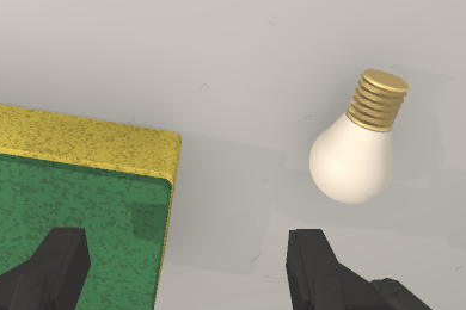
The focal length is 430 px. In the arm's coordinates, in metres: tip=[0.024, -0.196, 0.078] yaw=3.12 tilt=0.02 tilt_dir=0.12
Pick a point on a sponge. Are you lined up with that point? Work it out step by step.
Sponge: at (38, 185)
Spot straight below the gripper: (200, 151)
Gap right in the image ≈ -0.052 m
Gap up in the image ≈ 0.010 m, ignoring height (the point only appears below the landing spot because of the viewpoint)
Image right, in the arm's axes = (cos(yaw), sin(yaw)) = (cos(3.12), sin(3.12)) = (-1.000, 0.022)
Image up, in the arm's axes = (-sin(yaw), cos(yaw)) = (-0.022, -1.000)
Move = gap right · image right + gap up · image up = -0.052 · (-1.000, 0.022) + 0.010 · (-0.022, -1.000) = (0.052, -0.011) m
New position = tip + move = (0.024, -0.196) + (0.052, -0.011) = (0.076, -0.207) m
Length of the move = √(0.052² + (-0.011)²) = 0.053 m
Lined up (within 0.02 m)? 0.053 ≥ 0.02, so no
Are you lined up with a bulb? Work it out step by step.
Bulb: at (360, 142)
Spot straight below the gripper: (200, 151)
Gap right in the image ≈ 0.059 m
Gap up in the image ≈ 0.021 m
Image right, in the arm's axes = (cos(yaw), sin(yaw)) = (cos(3.12), sin(3.12)) = (-1.000, 0.022)
Image up, in the arm's axes = (-sin(yaw), cos(yaw)) = (-0.022, -1.000)
Move = gap right · image right + gap up · image up = 0.059 · (-1.000, 0.022) + 0.021 · (-0.022, -1.000) = (-0.059, -0.020) m
New position = tip + move = (0.024, -0.196) + (-0.059, -0.020) = (-0.035, -0.216) m
Length of the move = √((-0.059)² + (-0.020)²) = 0.062 m
Lined up (within 0.02 m)? 0.062 ≥ 0.02, so no
